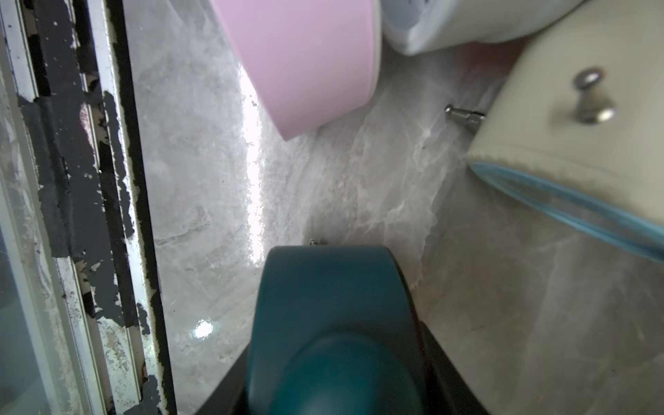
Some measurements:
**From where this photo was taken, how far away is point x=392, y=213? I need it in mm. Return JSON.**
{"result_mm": 138}

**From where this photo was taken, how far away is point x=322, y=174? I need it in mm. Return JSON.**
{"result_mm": 135}

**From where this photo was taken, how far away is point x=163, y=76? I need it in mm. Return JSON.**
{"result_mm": 128}

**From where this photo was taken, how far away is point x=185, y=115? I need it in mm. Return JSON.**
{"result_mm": 132}

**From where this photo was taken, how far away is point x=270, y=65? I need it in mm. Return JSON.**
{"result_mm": 56}

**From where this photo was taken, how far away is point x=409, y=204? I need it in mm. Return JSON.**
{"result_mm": 136}

